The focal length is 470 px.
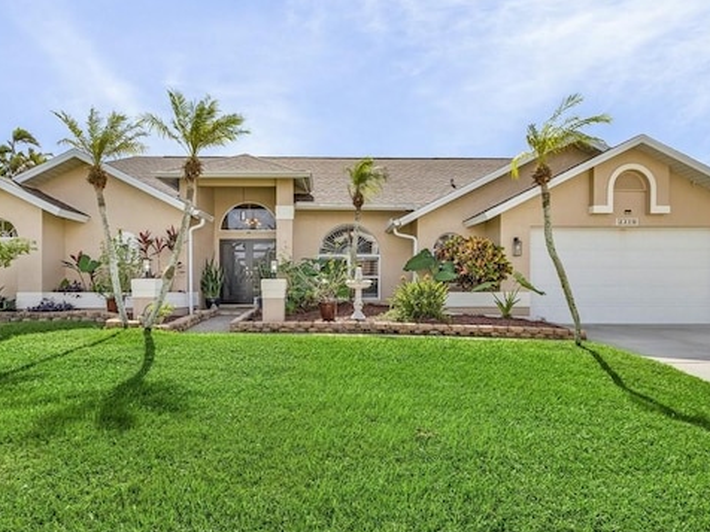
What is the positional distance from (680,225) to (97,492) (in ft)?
49.9

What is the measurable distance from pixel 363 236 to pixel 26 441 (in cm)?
1289

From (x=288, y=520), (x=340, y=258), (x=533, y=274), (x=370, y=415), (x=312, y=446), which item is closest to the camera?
(x=288, y=520)

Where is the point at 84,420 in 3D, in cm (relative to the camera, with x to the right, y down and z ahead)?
(-286, 164, 493)

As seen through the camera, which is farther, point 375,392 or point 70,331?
point 70,331

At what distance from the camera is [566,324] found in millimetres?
12781

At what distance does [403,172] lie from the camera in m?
19.7

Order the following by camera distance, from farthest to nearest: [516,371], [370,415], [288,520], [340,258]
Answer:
[340,258]
[516,371]
[370,415]
[288,520]

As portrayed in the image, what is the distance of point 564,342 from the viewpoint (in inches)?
358

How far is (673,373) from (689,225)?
814 cm

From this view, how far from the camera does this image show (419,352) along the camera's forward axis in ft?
26.1

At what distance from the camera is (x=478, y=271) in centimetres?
1268

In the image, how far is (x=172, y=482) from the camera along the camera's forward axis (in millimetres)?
3809

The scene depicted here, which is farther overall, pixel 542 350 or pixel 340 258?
pixel 340 258

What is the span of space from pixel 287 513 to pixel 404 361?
4.24m

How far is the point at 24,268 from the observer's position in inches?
525

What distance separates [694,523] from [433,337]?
5965 mm

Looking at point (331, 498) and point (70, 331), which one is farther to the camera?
point (70, 331)

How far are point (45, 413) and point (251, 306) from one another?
37.0ft

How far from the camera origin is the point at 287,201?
15.1 metres

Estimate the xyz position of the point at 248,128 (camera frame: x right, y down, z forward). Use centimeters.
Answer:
(-230, -296, 1010)

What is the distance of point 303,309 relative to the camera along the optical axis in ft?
42.5

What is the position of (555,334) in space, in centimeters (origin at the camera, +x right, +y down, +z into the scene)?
(432, 148, 1008)
